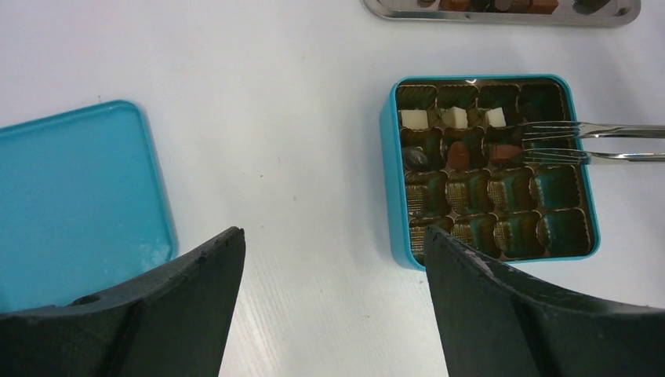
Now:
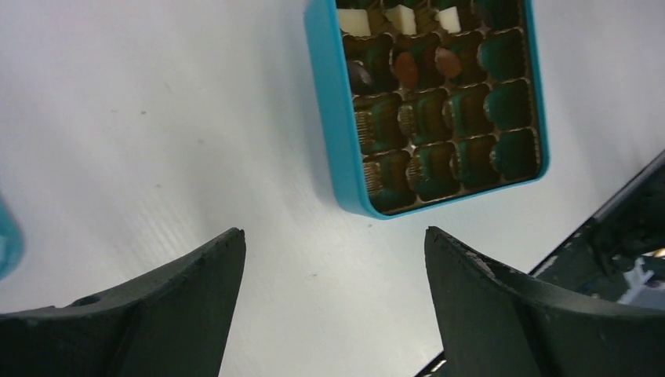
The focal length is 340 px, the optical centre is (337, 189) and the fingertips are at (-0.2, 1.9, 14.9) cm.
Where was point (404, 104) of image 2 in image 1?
[456, 182]
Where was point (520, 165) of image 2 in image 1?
[574, 244]
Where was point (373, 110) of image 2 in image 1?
[429, 185]
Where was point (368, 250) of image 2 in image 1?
[418, 303]
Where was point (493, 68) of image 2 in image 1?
[538, 156]
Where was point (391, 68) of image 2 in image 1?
[441, 152]
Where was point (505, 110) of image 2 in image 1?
[555, 192]
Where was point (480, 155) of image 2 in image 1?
[528, 230]
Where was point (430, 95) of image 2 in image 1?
[476, 175]
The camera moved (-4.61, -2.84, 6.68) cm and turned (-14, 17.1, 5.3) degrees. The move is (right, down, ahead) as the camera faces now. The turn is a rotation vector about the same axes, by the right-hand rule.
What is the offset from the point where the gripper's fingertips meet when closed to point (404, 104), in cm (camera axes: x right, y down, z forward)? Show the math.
Match in image 1: (456, 182)
Lens distortion: small
With the camera's turn undone = (456, 182) rotated by (14, -17.1, -5.3) degrees = (347, 93)
Parallax in x = 347 - 404 = -57 px
Pixels from centre = 347 - 337 = 10 px
Depth = (focal length * move right - pixels from centre * move ahead) / parallax = (340 * (-4.61) - 10 * 6.68) / (-57) = (-1567.4 - 66.8) / (-57) = -1634.2 / (-57) = 28.7 cm
Right of the camera = (x - centre x) * depth / focal length = (404 - 337) * 28.7 / 340 = 5.7 cm
Down from the camera = (y - centre y) * depth / focal length = (104 - 189) * 28.7 / 340 = -7.2 cm
From the fingertips = (right, down, depth) - fingertips = (5.7, -7.2, 28.7) - (-0.2, 1.9, 14.9) = (5.9, -9.1, 13.8) cm
If I closed now, would that point be between the fingertips? no
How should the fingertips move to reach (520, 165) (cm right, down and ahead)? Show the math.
Match in image 1: (574, 244)
Lens distortion: small
With the camera's turn undone = (574, 244) rotated by (14, -17.1, -5.3) degrees = (445, 143)
Parallax in x = 445 - 520 = -75 px
Pixels from centre = 445 - 337 = 108 px
Depth = (focal length * move right - pixels from centre * move ahead) / parallax = (340 * (-4.61) - 108 * 6.68) / (-75) = (-1567.4 - 721.44) / (-75) = -2288.84 / (-75) = 30.5 cm
Right of the camera = (x - centre x) * depth / focal length = (520 - 337) * 30.5 / 340 = 16.4 cm
Down from the camera = (y - centre y) * depth / focal length = (165 - 189) * 30.5 / 340 = -2.2 cm
From the fingertips = (right, down, depth) - fingertips = (16.4, -2.2, 30.5) - (-0.2, 1.9, 14.9) = (16.6, -4.1, 15.6) cm
If I closed now, would that point be between the fingertips? no
